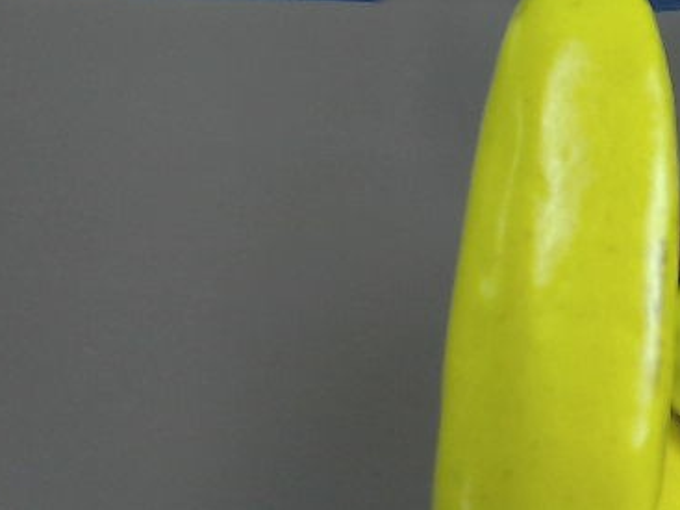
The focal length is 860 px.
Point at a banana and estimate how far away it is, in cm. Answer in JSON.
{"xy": [558, 338], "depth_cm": 12.0}
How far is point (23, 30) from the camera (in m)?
0.493
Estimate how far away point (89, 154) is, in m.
0.469
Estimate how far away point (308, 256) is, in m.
0.426
